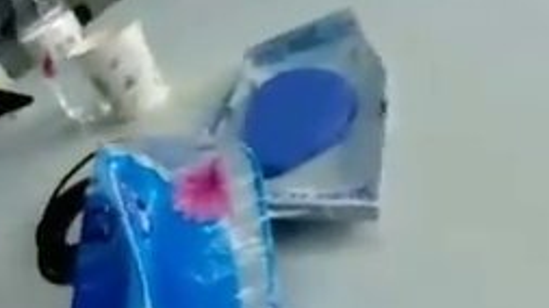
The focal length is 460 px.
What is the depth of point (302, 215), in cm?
21.8
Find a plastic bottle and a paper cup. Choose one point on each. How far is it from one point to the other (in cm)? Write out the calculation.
Plastic bottle: pixel (46, 27), depth ~ 38.7 cm
Paper cup: pixel (113, 59), depth ~ 37.4 cm
Gap in the image plane ~ 8.9 cm
Depth gap = 38.7 - 37.4 = 1.3 cm
Distance = sqrt(gap in the image plane**2 + depth gap**2) = sqrt(8.9**2 + 1.3**2) = 9.0 cm
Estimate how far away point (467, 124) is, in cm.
23.5
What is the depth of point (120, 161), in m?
0.210
